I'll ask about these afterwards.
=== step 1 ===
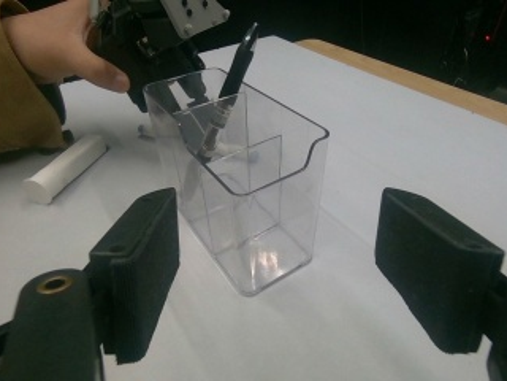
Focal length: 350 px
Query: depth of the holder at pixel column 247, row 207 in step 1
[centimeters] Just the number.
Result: 17.3
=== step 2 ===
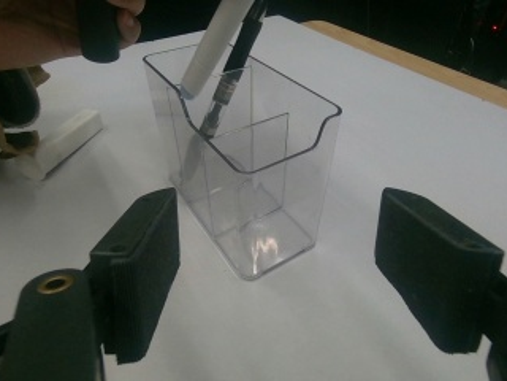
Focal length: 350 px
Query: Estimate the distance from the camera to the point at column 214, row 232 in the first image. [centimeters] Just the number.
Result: 21.8
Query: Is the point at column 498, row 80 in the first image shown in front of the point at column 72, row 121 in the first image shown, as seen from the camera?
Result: no
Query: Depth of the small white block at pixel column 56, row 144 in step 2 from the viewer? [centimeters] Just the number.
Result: 29.0
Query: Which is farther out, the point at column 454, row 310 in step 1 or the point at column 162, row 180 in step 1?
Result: point at column 162, row 180 in step 1
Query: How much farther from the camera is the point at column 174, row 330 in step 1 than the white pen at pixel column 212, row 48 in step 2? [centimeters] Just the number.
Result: 2.7
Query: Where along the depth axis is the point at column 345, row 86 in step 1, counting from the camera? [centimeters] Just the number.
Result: 48.0
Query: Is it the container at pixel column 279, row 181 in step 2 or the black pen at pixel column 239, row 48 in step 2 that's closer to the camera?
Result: container
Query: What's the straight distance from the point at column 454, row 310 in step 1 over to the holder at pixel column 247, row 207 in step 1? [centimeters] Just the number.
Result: 11.2
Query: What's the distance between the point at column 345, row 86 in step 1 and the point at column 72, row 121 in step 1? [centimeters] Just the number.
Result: 36.3
